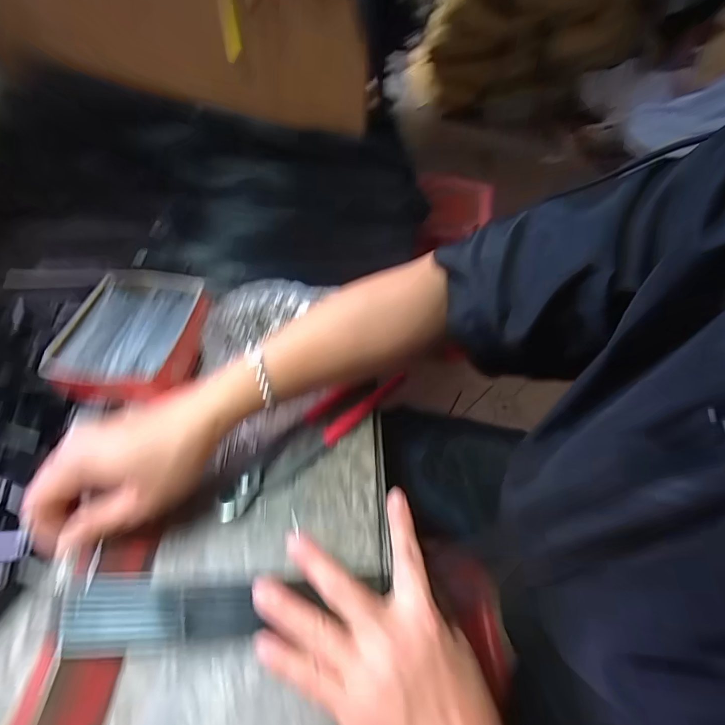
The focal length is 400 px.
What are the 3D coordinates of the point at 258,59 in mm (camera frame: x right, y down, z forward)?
(-137, -400, 524)

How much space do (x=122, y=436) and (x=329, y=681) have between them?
7.21 inches

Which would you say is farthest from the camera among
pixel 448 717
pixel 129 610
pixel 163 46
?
pixel 163 46

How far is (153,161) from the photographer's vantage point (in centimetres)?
50.6

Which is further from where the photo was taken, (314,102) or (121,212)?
(314,102)

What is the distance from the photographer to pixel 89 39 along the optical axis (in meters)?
0.595

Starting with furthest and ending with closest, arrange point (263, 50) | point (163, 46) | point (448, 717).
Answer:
point (163, 46), point (263, 50), point (448, 717)

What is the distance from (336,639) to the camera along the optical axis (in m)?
0.226

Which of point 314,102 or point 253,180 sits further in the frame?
point 314,102

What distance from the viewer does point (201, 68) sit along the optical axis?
57.2cm

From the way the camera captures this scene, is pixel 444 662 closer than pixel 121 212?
Yes

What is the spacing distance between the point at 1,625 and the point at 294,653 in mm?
187

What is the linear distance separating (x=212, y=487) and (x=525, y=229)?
291 millimetres

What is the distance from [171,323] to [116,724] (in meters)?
0.277

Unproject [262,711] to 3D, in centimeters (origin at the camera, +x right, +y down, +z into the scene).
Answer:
(-5.7, 19.8, 22.5)

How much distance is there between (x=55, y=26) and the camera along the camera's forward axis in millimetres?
590

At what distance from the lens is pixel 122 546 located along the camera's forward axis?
0.834 ft

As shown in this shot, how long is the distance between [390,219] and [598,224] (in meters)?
0.338

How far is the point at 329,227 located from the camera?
53.5 centimetres

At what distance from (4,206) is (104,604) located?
0.543 meters

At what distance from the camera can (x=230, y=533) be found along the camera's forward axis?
282mm

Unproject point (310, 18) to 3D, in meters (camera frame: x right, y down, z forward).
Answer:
(-0.060, -0.404, 0.466)

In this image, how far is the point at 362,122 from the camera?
659mm
